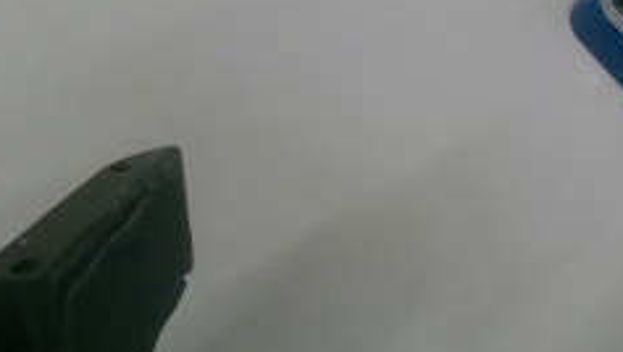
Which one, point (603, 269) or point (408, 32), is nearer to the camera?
point (603, 269)

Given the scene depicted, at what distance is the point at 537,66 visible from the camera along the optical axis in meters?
0.172

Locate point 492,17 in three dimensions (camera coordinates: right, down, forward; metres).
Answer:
(0.060, -0.053, 0.182)

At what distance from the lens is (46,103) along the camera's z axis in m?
0.158

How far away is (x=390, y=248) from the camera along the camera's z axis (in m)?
0.142

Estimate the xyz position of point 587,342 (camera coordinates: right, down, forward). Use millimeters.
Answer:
(66, 40, 133)

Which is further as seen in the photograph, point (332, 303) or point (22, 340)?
point (332, 303)

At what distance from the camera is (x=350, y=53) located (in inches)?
6.73

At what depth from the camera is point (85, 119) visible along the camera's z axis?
15.6 cm

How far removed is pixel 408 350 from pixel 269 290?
35mm

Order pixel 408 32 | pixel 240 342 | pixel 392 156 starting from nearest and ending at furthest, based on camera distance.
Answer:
1. pixel 240 342
2. pixel 392 156
3. pixel 408 32

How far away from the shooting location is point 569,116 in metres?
0.164

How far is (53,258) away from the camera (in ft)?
0.222

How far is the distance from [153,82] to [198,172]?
0.032 metres

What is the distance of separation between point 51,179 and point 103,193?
0.074 metres

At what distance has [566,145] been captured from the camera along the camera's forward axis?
159 mm

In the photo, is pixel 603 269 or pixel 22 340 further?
pixel 603 269

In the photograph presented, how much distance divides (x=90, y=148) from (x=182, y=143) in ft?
0.074

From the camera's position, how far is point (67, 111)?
0.157 metres

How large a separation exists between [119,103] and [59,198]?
0.097 feet

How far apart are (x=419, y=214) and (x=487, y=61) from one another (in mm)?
59

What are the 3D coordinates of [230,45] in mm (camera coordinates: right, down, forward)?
(-24, -39, 170)

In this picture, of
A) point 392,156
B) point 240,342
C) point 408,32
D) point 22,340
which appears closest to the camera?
point 22,340
